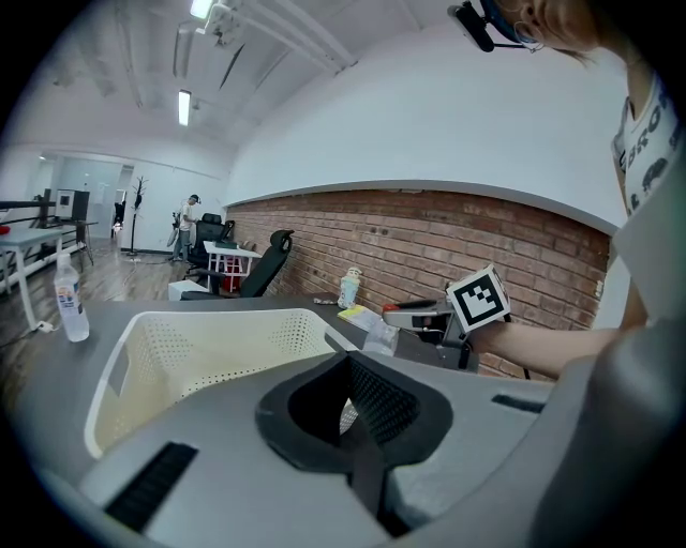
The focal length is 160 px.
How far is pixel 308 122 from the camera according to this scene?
1176 millimetres

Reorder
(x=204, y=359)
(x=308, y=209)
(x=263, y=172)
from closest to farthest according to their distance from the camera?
(x=204, y=359)
(x=308, y=209)
(x=263, y=172)

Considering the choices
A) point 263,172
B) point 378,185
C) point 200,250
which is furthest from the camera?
point 200,250

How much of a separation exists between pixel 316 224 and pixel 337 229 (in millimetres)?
226

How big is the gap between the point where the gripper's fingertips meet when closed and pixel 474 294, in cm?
17.2

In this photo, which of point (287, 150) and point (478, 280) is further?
point (287, 150)

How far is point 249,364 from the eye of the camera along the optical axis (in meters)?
0.311

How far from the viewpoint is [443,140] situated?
0.518m

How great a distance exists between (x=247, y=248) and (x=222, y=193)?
3027 mm

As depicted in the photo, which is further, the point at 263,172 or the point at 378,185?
the point at 263,172

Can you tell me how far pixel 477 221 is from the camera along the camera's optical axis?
22.03 inches

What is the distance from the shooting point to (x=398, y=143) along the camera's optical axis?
25.62 inches

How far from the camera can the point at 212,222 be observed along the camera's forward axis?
2.400 m

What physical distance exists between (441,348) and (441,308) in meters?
0.067

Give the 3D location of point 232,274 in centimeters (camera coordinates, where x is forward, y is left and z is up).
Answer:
(163.1, 126.7, -3.6)

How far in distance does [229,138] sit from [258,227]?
131.91 inches

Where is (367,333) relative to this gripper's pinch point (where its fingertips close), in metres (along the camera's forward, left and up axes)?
(0.524, -0.088, -0.201)

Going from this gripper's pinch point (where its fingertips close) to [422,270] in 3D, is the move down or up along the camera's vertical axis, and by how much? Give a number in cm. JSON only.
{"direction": "up", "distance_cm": 5.9}

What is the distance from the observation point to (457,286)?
0.187m

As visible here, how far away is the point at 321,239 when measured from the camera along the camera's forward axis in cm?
115.7

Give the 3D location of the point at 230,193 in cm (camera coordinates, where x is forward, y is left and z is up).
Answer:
(287.4, 241.8, 168.6)

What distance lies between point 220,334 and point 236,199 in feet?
10.153

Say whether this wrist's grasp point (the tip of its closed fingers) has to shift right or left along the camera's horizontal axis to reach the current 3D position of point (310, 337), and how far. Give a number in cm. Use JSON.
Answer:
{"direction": "left", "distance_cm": 8.7}

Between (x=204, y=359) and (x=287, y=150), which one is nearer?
(x=204, y=359)

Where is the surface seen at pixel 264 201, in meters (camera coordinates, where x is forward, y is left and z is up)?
(1.908, 1.041, 0.916)

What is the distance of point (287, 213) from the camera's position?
1.484 metres

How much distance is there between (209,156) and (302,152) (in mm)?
3952
